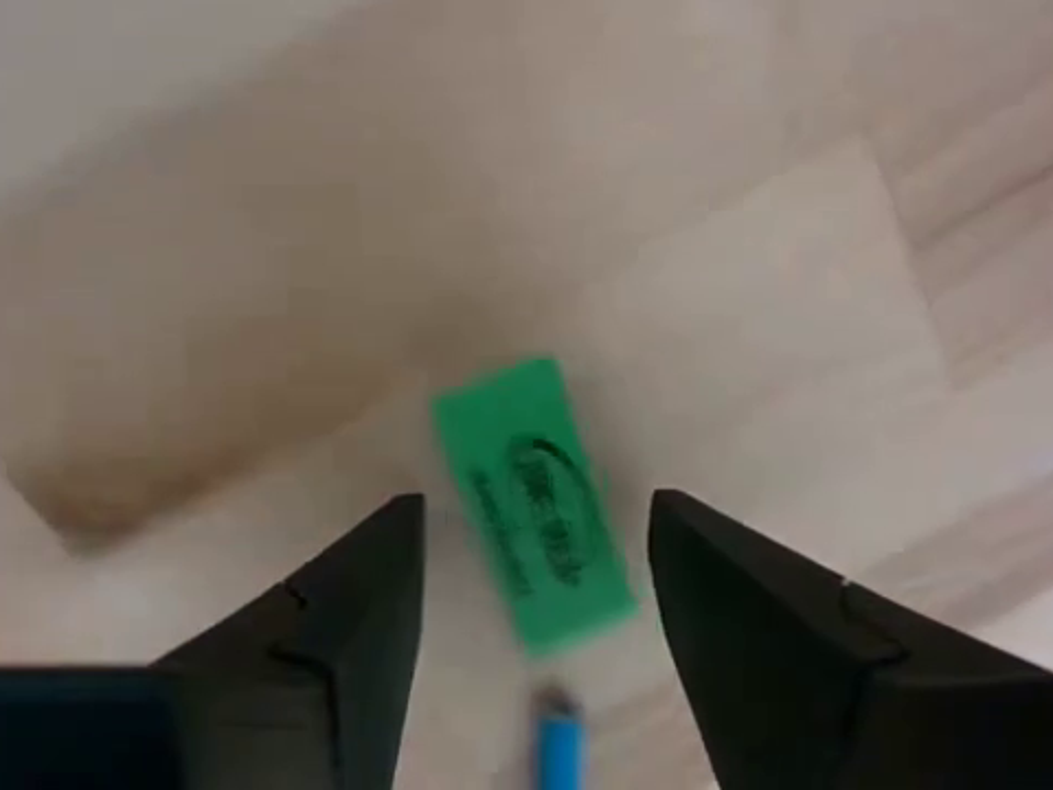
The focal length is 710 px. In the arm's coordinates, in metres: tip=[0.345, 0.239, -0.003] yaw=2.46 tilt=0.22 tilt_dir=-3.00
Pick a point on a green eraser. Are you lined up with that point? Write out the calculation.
Green eraser: pixel (534, 503)
Where the gripper would land: (535, 519)
Gap right in the image ≈ 0.000 m
Gap up in the image ≈ 0.002 m
Image right, in the arm's axes = (cos(yaw), sin(yaw)) = (cos(2.46), sin(2.46)) = (-0.777, 0.630)
Image up, in the arm's axes = (-sin(yaw), cos(yaw)) = (-0.630, -0.777)
Move = gap right × image right + gap up × image up = 0.000 × (-0.777, 0.630) + 0.002 × (-0.630, -0.777) = (-0.001, -0.002) m
Goal = tip + move = (0.345, 0.239) + (-0.001, -0.002) = (0.344, 0.237) m
Length of the move = √((-0.001)² + (-0.002)²) = 0.002 m
Lined up (within 0.02 m)? 0.002 < 0.02, so yes
